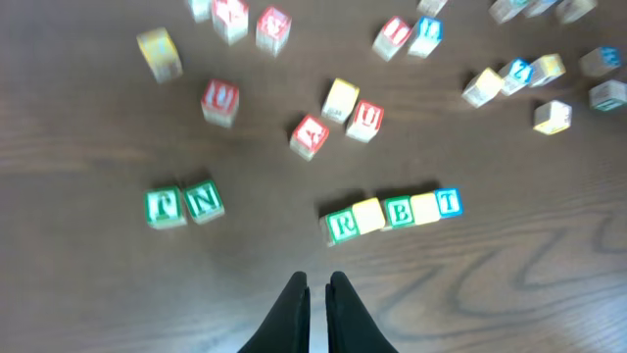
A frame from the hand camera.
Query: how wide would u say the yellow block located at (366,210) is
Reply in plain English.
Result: I'd put it at 0.031 m.
